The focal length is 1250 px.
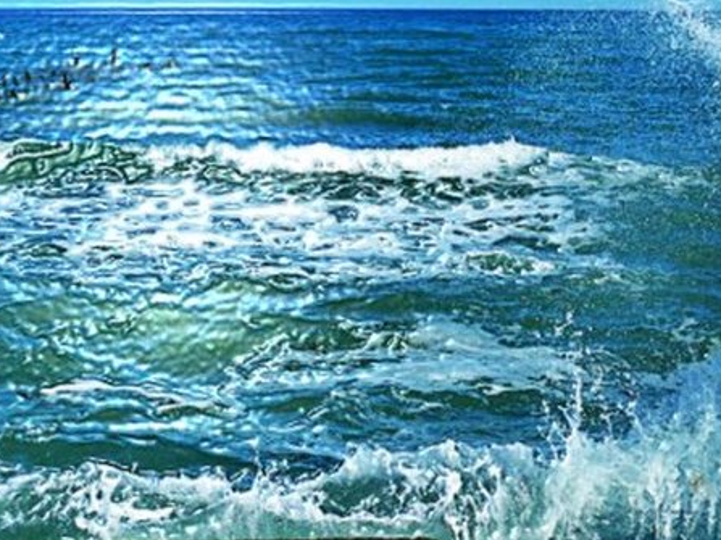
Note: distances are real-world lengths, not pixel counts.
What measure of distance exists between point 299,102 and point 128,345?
83.8 feet

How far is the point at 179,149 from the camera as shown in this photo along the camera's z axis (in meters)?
21.5

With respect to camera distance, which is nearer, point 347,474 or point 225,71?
point 347,474

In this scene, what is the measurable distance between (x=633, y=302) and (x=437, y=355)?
226 centimetres

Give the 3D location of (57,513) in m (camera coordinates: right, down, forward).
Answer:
(-1.38, 1.11, 5.61)

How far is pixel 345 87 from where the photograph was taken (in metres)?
37.8

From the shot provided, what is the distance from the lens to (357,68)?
47179 millimetres

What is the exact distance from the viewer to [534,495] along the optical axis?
227 inches

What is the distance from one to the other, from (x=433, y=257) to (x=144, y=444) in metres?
5.34

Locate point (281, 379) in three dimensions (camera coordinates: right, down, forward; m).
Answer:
(-0.50, 0.69, 7.93)

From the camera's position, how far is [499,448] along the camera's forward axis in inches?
259

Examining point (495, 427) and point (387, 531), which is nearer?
point (387, 531)

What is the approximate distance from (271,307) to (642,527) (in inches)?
184

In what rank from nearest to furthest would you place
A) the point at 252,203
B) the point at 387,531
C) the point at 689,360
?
the point at 387,531, the point at 689,360, the point at 252,203

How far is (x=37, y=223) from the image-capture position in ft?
44.1

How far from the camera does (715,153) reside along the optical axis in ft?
63.8

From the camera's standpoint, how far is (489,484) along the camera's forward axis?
5992mm

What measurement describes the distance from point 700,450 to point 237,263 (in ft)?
19.2

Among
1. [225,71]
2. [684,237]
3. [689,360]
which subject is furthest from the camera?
[225,71]

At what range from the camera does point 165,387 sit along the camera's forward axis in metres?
7.71

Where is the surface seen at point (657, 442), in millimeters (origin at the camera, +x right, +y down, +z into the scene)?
(1416, 831, 6423)

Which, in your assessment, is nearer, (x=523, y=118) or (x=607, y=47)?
(x=523, y=118)

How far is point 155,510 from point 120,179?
1213 centimetres
